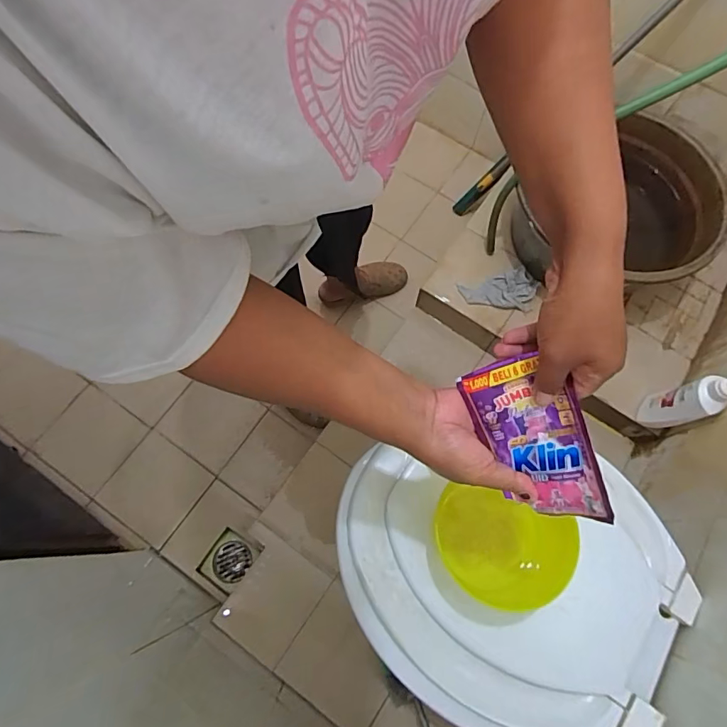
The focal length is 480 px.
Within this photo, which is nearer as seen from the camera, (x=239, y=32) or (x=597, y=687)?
(x=239, y=32)

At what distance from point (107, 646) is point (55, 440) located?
503 mm

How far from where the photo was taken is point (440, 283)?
1115 mm

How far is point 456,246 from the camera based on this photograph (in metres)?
1.181

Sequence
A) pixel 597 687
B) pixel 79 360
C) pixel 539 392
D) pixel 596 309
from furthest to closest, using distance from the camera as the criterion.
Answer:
pixel 597 687 > pixel 539 392 > pixel 596 309 > pixel 79 360

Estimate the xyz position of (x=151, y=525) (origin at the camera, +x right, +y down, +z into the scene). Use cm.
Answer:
(-43.4, 33.2, 97.8)

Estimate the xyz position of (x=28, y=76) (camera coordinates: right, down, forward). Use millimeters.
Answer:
(-88, -75, 125)

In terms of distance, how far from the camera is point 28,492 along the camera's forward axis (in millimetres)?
1020

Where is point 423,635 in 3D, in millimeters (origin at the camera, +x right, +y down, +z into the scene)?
(73, 332, 584)

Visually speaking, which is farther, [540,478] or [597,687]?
[597,687]

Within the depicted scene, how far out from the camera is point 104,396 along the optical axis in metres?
1.192

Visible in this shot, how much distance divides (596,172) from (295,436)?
993mm

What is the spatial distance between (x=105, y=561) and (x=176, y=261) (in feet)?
3.048

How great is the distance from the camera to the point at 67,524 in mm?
1032

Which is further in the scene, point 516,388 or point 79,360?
point 516,388

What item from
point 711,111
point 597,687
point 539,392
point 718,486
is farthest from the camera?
point 711,111

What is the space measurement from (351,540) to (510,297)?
26.97 inches

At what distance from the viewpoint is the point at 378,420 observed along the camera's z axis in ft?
1.228

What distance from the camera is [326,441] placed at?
1.047 meters

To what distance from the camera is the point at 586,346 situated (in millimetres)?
318

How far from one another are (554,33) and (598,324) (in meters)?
0.177

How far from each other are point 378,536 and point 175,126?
1.844 feet

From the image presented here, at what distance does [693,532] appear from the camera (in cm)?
73.2
